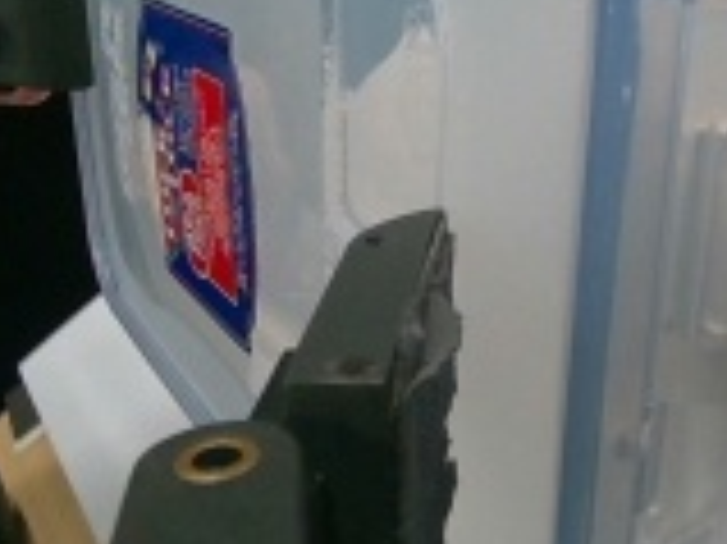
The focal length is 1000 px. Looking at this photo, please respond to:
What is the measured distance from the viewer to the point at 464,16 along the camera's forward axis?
9.8cm

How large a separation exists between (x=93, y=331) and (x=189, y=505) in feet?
1.735

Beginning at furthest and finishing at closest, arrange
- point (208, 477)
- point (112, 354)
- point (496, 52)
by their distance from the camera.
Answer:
point (112, 354)
point (496, 52)
point (208, 477)

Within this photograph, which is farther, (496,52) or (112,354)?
(112,354)

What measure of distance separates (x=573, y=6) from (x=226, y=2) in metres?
0.113

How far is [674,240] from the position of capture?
0.276 ft

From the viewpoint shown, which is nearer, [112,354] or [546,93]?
[546,93]

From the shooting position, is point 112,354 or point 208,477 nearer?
point 208,477

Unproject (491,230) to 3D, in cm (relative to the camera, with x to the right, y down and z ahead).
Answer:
(1.3, -0.4, 10.1)

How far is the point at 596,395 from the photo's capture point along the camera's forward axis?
0.290 ft

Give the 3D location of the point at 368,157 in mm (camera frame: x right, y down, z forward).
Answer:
(1, -16, 141)

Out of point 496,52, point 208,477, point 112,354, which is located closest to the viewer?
point 208,477

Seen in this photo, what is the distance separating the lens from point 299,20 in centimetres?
16.0

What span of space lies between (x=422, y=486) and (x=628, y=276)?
2.5 centimetres

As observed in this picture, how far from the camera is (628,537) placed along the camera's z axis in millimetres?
93

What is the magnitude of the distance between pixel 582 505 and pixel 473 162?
36 mm

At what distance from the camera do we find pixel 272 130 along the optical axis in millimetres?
178

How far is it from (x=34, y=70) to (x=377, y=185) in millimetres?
119

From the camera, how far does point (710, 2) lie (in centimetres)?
7.7

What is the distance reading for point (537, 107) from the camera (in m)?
0.089

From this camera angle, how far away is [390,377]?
0.072 metres

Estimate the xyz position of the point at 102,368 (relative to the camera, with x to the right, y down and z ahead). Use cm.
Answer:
(-13.0, 4.9, 54.7)
